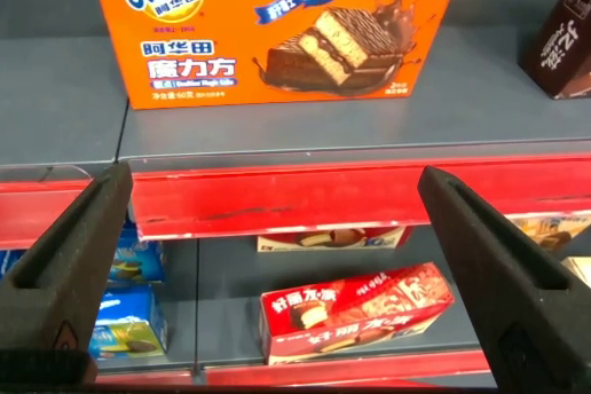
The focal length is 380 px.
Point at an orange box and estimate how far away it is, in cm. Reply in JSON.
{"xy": [223, 42], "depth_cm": 19.8}
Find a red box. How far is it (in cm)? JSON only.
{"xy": [325, 317], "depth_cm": 43.6}
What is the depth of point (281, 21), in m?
0.19
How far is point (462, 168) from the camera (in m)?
0.21
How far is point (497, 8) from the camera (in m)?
0.30
